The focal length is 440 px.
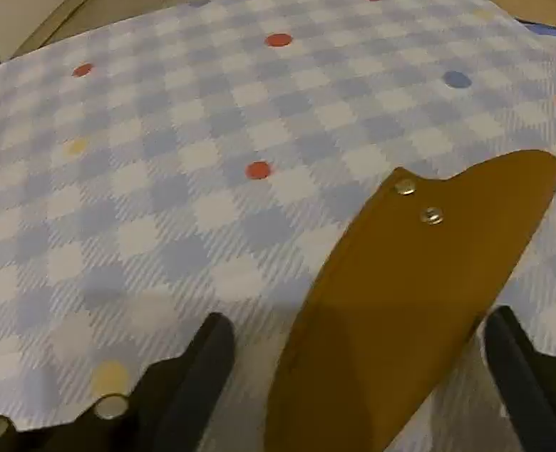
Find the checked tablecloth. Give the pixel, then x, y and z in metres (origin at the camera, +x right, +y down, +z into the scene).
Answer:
(189, 128), at (-0.040, -0.042, 0.187)

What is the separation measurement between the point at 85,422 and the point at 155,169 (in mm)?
116

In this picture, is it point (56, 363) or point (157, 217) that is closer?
point (56, 363)

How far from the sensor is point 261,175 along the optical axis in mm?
167

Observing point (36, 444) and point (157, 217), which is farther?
point (157, 217)

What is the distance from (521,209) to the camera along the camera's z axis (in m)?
0.133

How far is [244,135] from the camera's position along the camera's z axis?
182 millimetres

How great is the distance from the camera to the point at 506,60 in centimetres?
21.0

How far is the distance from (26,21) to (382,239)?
131.2 cm

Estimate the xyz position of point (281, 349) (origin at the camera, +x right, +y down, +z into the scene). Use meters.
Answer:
(0.000, 0.036, 0.126)

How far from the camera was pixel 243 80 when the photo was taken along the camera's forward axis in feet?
0.676

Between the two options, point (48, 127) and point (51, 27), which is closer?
point (48, 127)

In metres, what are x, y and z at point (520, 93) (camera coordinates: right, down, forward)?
(0.121, -0.068, 0.192)

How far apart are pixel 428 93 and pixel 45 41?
1333 millimetres

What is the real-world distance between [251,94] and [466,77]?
109 mm

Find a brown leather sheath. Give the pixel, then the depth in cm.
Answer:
(401, 336), 11.7 cm

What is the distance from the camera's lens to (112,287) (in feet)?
0.469

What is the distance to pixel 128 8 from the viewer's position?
121.2cm

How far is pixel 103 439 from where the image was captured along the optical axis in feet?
0.236
